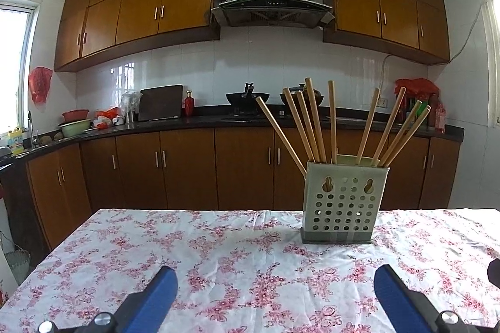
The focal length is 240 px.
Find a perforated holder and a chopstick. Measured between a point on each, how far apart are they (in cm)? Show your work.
Perforated holder: at (343, 193), depth: about 37.0 cm
Chopstick: at (277, 128), depth: about 32.2 cm
Difference across the image: about 13.8 cm
Depth difference = 37.0 - 32.2 = 4.8 cm
Straight-line distance = sqrt(difference across the image^2 + depth difference^2) = sqrt(13.8^2 + 4.8^2) = 14.6 cm
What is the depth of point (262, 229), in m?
0.45
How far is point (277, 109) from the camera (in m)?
1.68
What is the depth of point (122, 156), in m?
1.43
